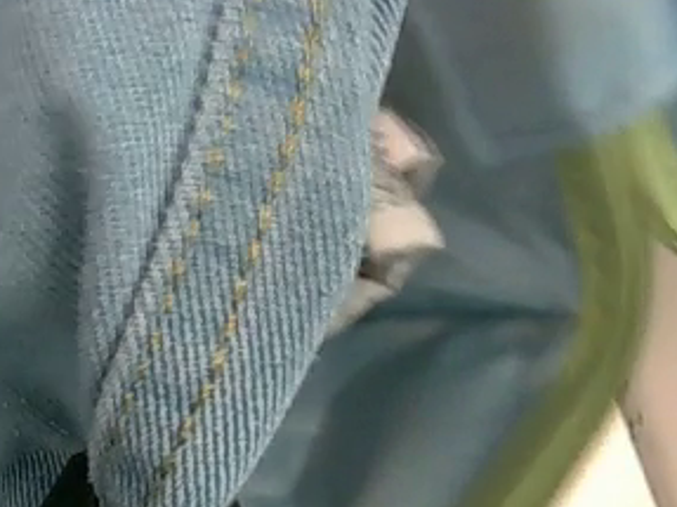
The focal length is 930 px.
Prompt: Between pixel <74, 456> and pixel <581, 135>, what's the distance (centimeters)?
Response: Looks like 21.3 cm.

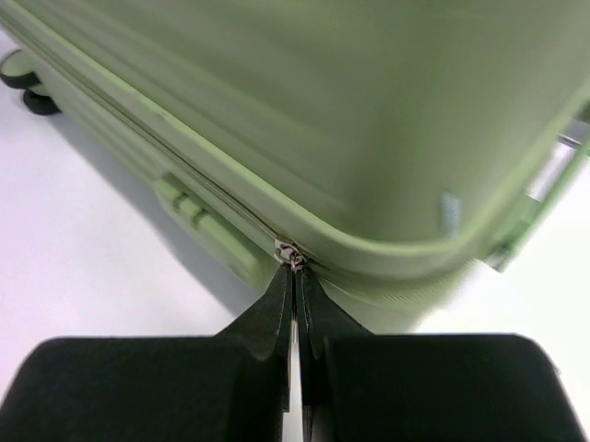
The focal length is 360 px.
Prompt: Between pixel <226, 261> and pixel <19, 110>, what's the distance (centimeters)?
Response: Looks like 36.5 cm.

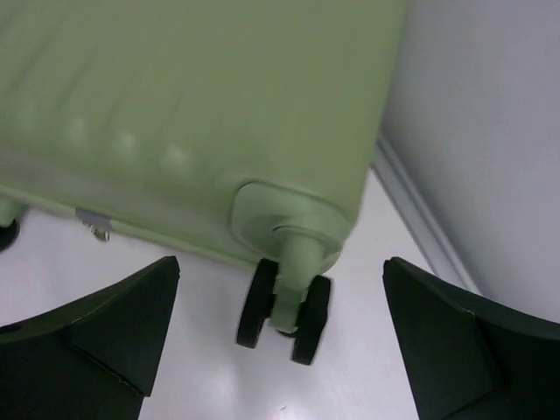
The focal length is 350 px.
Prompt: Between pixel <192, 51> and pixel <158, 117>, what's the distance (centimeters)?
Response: Looks like 5.5 cm.

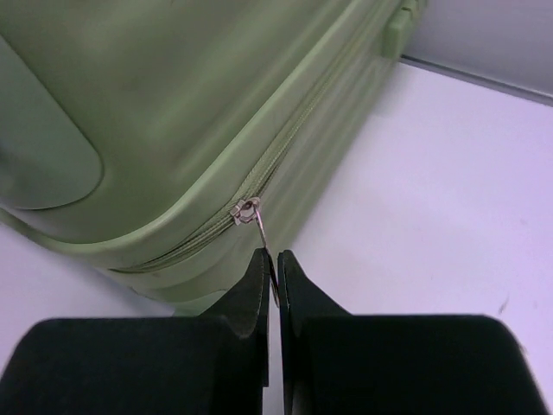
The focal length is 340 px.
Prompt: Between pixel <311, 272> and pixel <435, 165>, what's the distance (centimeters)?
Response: Looks like 14.7 cm.

